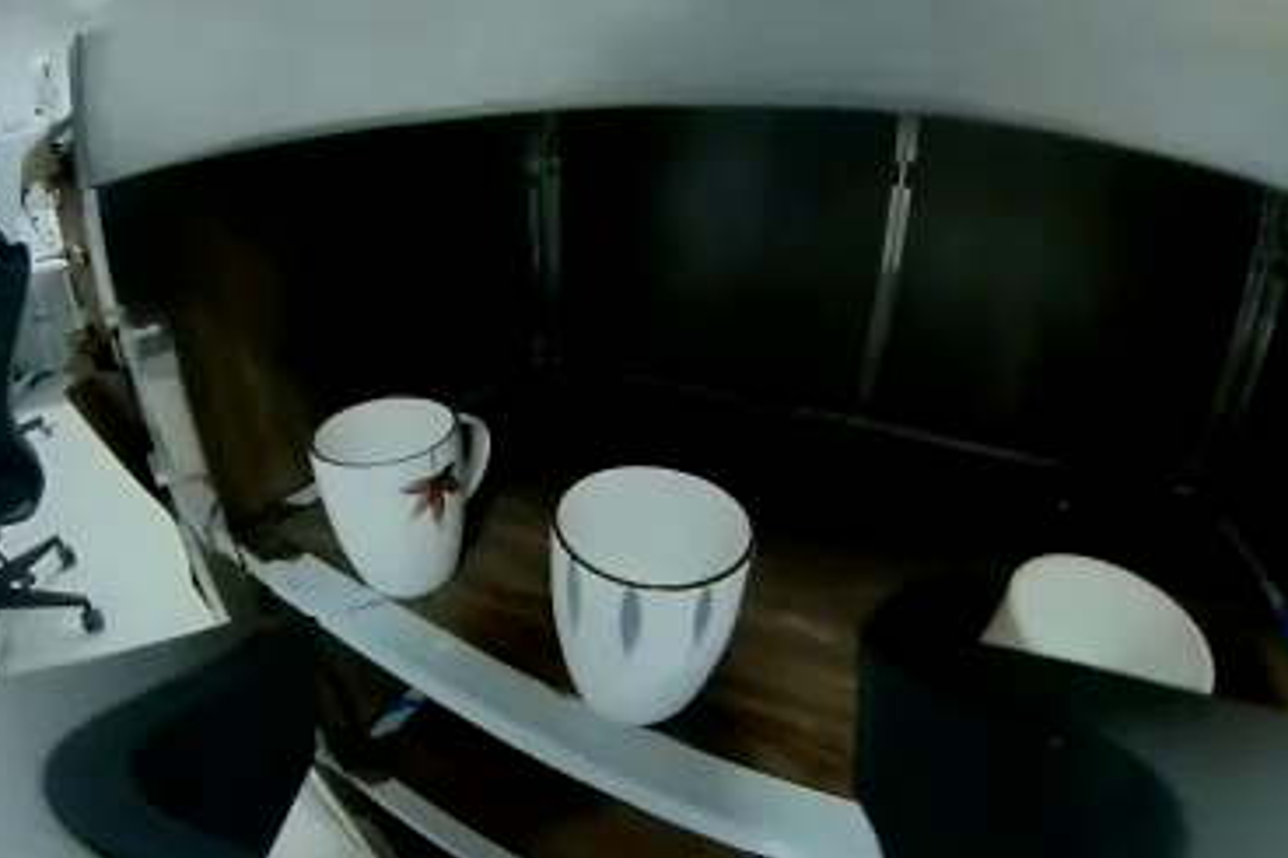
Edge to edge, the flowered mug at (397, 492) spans eight centimetres.
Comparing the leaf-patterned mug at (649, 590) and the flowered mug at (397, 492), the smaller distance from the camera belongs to the leaf-patterned mug.
